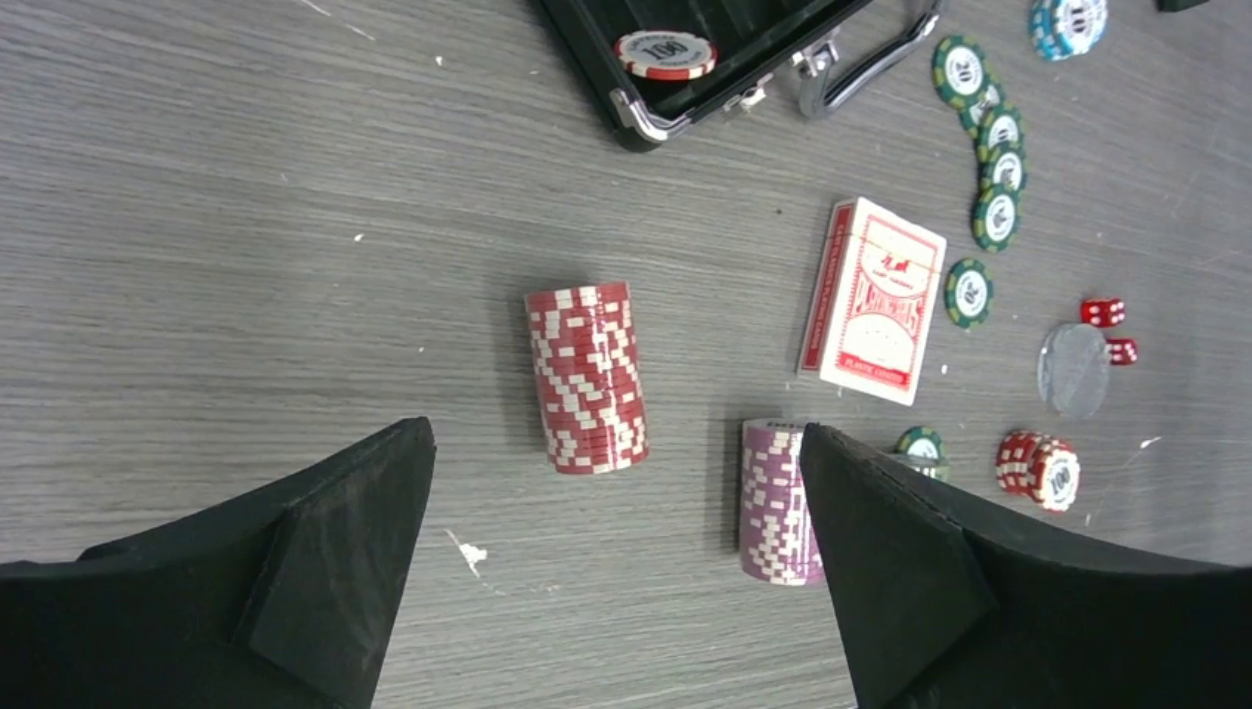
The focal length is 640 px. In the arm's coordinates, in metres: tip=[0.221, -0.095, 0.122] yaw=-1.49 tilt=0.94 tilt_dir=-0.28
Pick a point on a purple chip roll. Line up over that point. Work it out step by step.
Purple chip roll: pixel (780, 557)
Spot straight below the gripper: (490, 398)
Offset right in the picture ≈ 0.118 m
Offset up in the picture ≈ -0.071 m
Picture right, in the arm's axes = (cos(yaw), sin(yaw)) = (cos(-1.49), sin(-1.49)) = (0.081, -0.997)
Picture up, in the arm's axes = (-sin(yaw), cos(yaw)) = (0.997, 0.081)
Move = offset right × picture right + offset up × picture up = 0.118 × (0.081, -0.997) + (-0.071) × (0.997, 0.081) = (-0.061, -0.123) m
Target = tip + move = (0.221, -0.095) + (-0.061, -0.123) = (0.160, -0.218) m
Distance to move = √((-0.061)² + (-0.123)²) = 0.137 m
Lined up already (within 0.02 m)? 0.137 ≥ 0.02, so no
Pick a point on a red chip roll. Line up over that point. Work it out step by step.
Red chip roll: pixel (585, 347)
Spot straight below the gripper: (490, 398)
Offset right in the picture ≈ 0.024 m
Offset up in the picture ≈ 0.020 m
Picture right, in the arm's axes = (cos(yaw), sin(yaw)) = (cos(-1.49), sin(-1.49)) = (0.081, -0.997)
Picture up, in the arm's axes = (-sin(yaw), cos(yaw)) = (0.997, 0.081)
Move = offset right × picture right + offset up × picture up = 0.024 × (0.081, -0.997) + 0.020 × (0.997, 0.081) = (0.022, -0.022) m
Target = tip + move = (0.221, -0.095) + (0.022, -0.022) = (0.243, -0.117) m
Distance to move = √(0.022² + (-0.022)²) = 0.031 m
Lined up already (within 0.02 m)? 0.031 ≥ 0.02, so no
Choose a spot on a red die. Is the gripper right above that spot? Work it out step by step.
Red die: pixel (1102, 309)
Spot straight below the gripper: (490, 398)
Offset right in the picture ≈ 0.397 m
Offset up in the picture ≈ 0.046 m
Picture right, in the arm's axes = (cos(yaw), sin(yaw)) = (cos(-1.49), sin(-1.49)) = (0.081, -0.997)
Picture up, in the arm's axes = (-sin(yaw), cos(yaw)) = (0.997, 0.081)
Move = offset right × picture right + offset up × picture up = 0.397 × (0.081, -0.997) + 0.046 × (0.997, 0.081) = (0.078, -0.392) m
Target = tip + move = (0.221, -0.095) + (0.078, -0.392) = (0.299, -0.487) m
Distance to move = √(0.078² + (-0.392)²) = 0.400 m
Lined up (within 0.02 m)? 0.400 ≥ 0.02, so no
